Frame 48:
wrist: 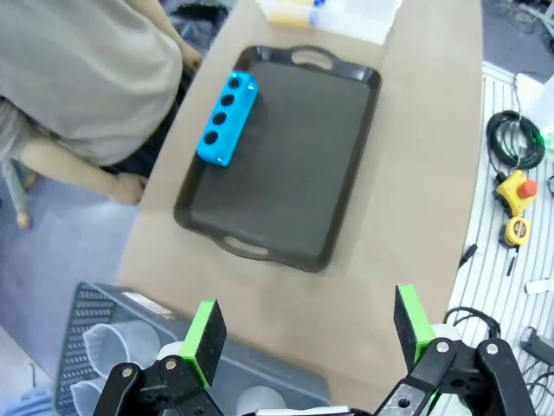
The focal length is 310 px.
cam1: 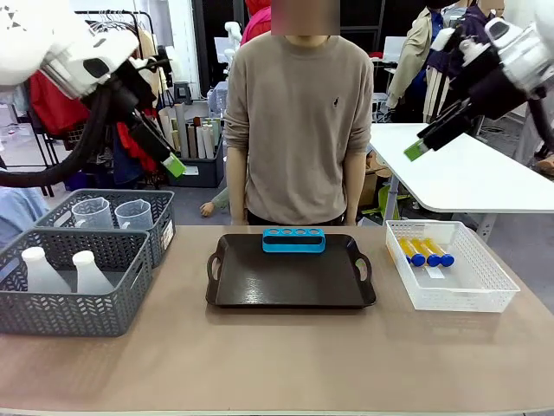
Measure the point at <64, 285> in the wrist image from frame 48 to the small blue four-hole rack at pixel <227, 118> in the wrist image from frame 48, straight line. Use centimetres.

177.1 cm

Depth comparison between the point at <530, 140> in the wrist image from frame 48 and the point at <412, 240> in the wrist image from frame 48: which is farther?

The point at <530, 140> in the wrist image from frame 48

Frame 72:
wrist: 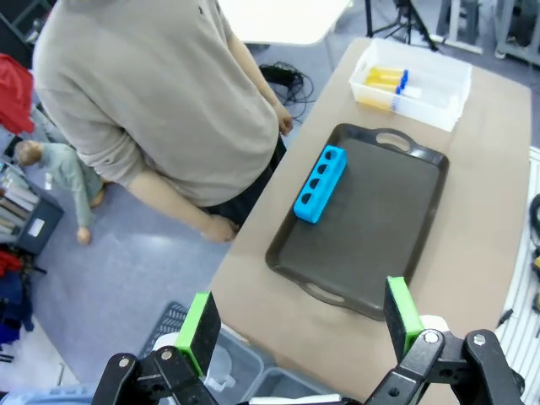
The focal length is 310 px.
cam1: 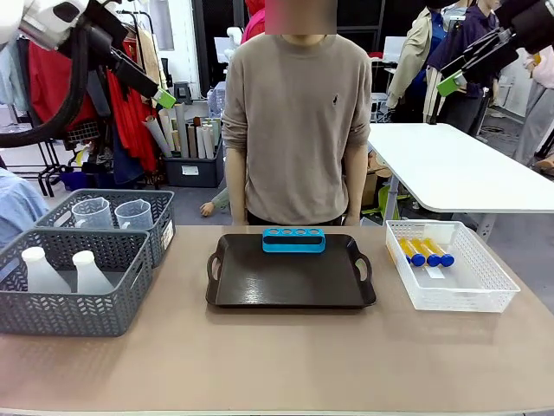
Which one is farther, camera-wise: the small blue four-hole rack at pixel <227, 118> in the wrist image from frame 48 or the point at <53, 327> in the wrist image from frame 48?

The point at <53, 327> in the wrist image from frame 48

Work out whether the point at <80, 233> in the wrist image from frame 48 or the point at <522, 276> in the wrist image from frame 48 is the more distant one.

The point at <80, 233> in the wrist image from frame 48

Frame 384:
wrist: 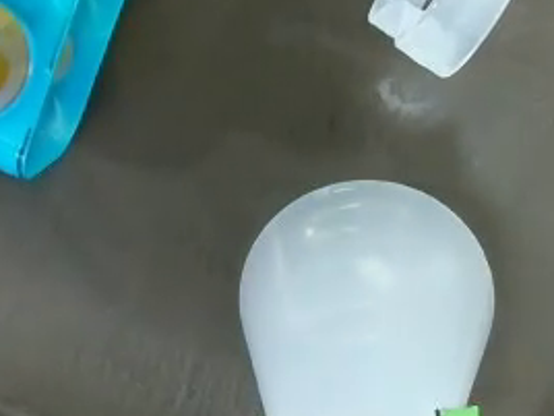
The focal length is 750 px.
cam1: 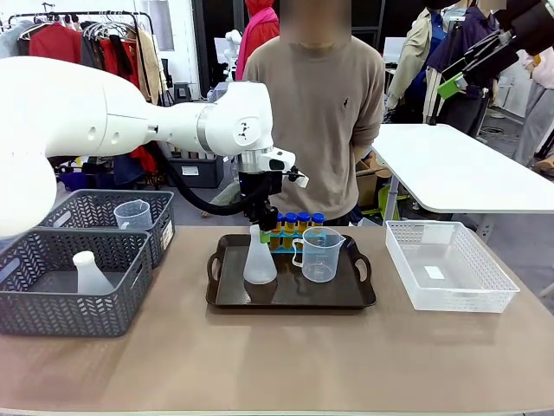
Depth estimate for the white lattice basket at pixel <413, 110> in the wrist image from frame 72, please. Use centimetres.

66.5 cm

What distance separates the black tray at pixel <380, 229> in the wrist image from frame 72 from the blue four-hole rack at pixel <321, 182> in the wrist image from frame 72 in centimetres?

15.7 cm

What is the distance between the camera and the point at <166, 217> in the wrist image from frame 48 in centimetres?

57.2 cm

